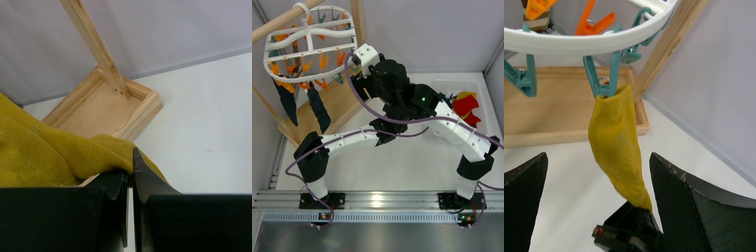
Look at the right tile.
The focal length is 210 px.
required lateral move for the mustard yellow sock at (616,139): Right
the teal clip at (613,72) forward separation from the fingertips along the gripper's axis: 6 centimetres
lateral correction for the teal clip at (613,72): Right
